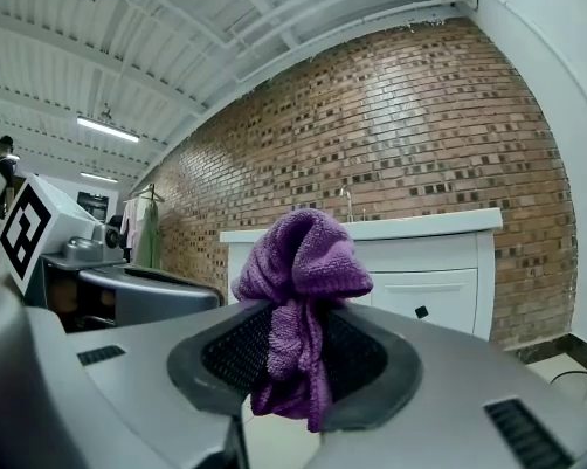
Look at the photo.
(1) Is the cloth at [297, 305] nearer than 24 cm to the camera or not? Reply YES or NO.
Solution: YES.
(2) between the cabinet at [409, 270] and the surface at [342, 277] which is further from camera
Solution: The cabinet at [409, 270].
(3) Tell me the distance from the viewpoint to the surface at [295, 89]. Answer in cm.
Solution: 125.3 cm.
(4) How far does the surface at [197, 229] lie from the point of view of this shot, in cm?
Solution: 186.1 cm.
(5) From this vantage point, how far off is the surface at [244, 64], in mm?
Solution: 1494 mm.
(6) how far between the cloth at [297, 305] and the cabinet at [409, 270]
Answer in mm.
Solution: 455 mm.
